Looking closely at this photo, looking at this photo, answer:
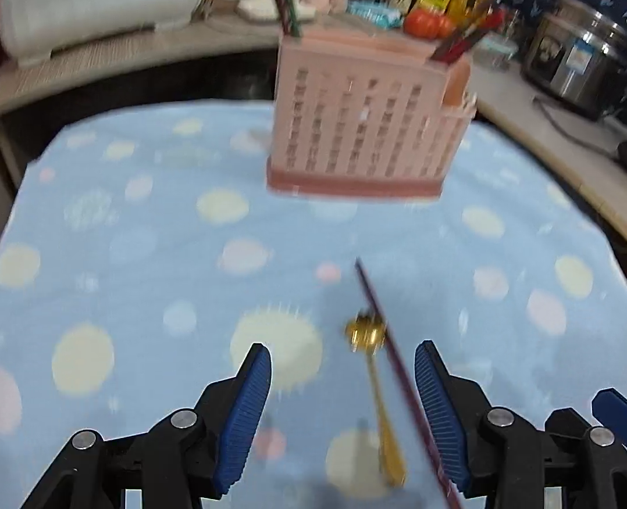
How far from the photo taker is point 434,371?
0.10 meters

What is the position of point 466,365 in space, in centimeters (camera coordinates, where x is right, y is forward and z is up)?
(11.0, 23.3, -8.0)

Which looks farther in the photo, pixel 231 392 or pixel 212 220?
pixel 212 220

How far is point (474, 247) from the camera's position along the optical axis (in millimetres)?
315

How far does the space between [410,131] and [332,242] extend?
12.0 cm

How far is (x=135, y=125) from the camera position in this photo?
390 millimetres

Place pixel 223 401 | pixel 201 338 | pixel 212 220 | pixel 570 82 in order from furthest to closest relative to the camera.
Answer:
pixel 570 82 → pixel 212 220 → pixel 201 338 → pixel 223 401

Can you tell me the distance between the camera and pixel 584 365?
0.24m

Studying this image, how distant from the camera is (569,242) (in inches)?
13.42

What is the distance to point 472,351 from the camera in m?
0.24

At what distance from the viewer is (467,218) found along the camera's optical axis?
343 mm

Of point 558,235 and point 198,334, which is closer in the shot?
point 198,334

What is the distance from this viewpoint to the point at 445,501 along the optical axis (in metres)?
0.17

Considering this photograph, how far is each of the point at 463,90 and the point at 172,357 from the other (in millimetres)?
343

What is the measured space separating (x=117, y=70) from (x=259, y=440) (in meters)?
0.50

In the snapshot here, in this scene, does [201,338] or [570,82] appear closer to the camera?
[201,338]

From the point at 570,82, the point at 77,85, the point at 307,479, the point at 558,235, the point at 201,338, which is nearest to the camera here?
the point at 307,479

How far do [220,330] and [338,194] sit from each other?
0.573 ft

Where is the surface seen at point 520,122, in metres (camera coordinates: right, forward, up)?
(0.335, 0.486, 0.218)

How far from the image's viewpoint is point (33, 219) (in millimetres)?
266

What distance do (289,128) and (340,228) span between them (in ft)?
0.32

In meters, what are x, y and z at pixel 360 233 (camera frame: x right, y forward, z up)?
(0.041, 0.308, 0.018)

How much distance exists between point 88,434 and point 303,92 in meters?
0.27
